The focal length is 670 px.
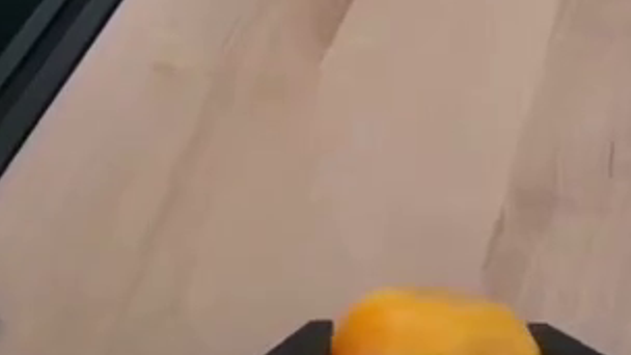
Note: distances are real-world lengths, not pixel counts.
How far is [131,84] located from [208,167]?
0.03 meters

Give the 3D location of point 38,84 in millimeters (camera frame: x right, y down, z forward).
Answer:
(-64, -21, 166)

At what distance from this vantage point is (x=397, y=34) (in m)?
0.16

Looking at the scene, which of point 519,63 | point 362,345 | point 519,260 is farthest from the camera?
point 519,63

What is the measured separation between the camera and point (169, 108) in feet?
0.51

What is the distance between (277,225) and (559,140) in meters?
0.06

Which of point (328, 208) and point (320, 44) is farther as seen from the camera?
point (320, 44)

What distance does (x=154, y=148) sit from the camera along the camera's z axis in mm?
151

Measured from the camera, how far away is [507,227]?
125 millimetres

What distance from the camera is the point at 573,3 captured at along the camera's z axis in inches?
6.03

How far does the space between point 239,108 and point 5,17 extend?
0.33m

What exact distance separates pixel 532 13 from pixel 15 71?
122 mm

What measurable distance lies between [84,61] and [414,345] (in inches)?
4.58

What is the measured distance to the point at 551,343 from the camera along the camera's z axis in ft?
0.30

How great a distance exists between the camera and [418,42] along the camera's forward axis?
15.5 cm

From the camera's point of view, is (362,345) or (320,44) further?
(320,44)

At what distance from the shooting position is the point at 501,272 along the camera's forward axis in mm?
120

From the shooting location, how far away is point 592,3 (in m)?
0.15

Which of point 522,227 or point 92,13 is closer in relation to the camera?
point 522,227

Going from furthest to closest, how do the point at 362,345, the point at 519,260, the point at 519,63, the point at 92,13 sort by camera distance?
the point at 92,13 > the point at 519,63 > the point at 519,260 > the point at 362,345

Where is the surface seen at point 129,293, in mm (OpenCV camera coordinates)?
(-35, 23, 132)

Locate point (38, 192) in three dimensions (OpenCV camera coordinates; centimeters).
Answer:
(-5.9, 0.3, 14.9)

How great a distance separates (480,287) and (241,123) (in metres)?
0.06
